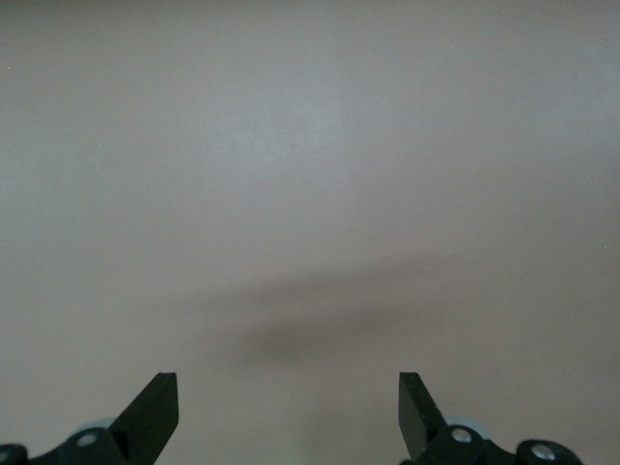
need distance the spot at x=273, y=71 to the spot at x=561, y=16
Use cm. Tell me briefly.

Around 45.4 cm.

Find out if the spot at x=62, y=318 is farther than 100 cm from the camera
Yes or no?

no

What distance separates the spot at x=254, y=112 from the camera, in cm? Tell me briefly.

Approximately 58.4 cm.

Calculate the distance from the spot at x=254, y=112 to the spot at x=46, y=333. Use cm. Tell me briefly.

50.1 cm or so.

